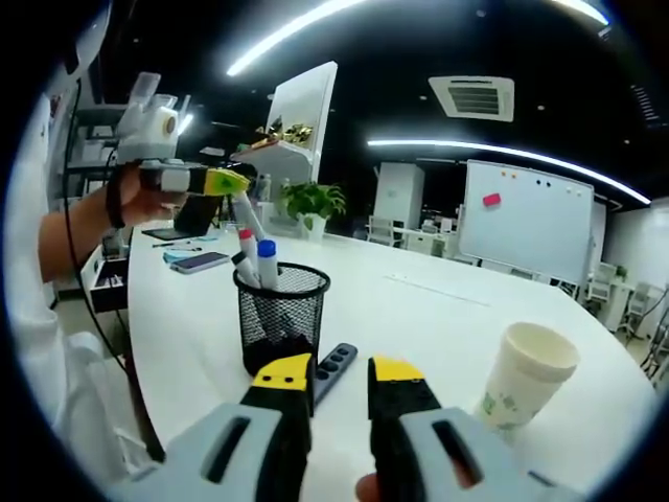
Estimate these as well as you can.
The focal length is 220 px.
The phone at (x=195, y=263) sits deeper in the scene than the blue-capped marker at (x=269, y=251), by 295mm.
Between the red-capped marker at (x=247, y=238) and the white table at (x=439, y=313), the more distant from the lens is the white table.
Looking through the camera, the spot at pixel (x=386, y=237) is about 3530mm away.
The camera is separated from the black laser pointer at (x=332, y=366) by 197mm.
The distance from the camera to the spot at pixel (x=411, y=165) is 5418mm.
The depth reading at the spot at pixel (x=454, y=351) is 254mm.
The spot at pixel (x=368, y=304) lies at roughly 397mm from the camera.
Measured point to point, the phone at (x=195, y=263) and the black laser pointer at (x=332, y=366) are 427mm apart.
